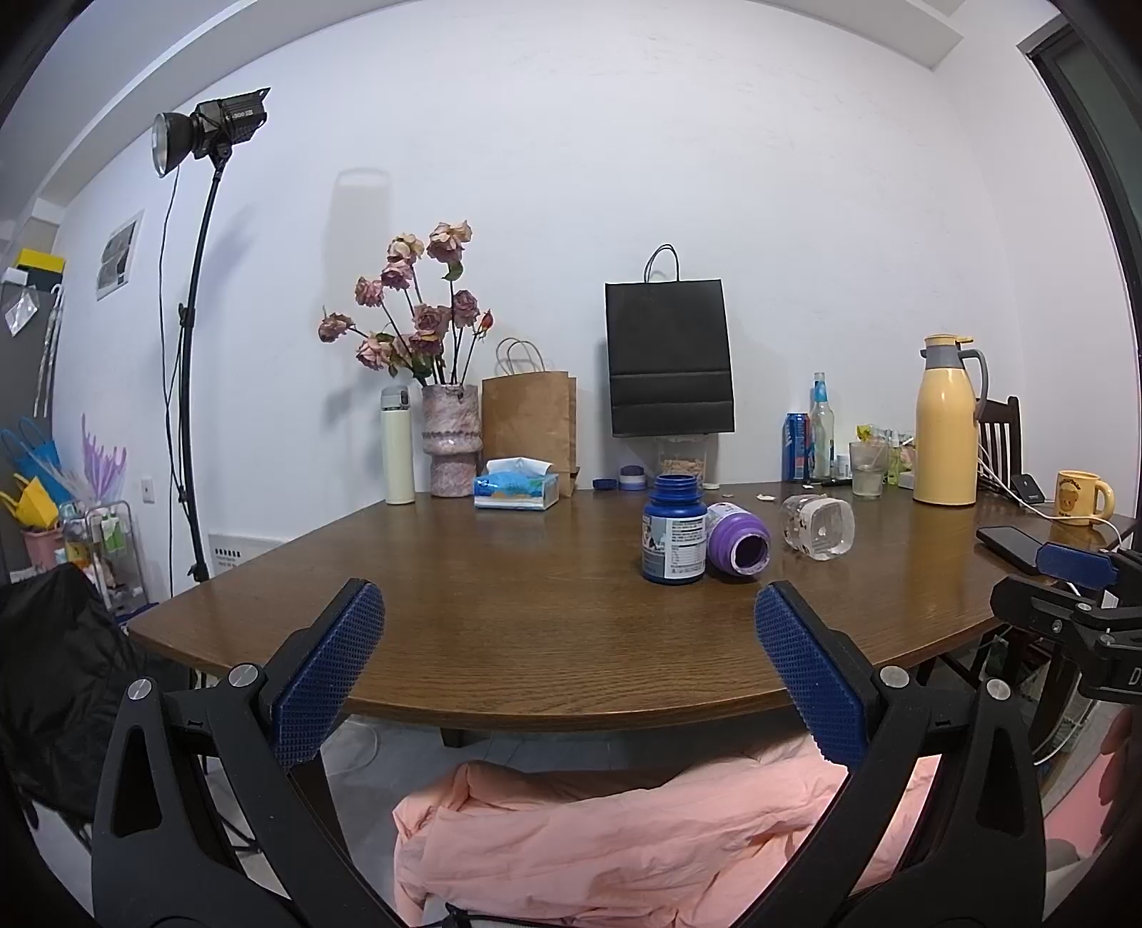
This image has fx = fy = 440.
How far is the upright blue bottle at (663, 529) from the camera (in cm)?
39.9
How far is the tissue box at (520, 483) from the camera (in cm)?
77.1
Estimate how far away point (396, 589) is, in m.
0.385
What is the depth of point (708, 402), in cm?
83.0
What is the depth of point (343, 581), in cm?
39.6
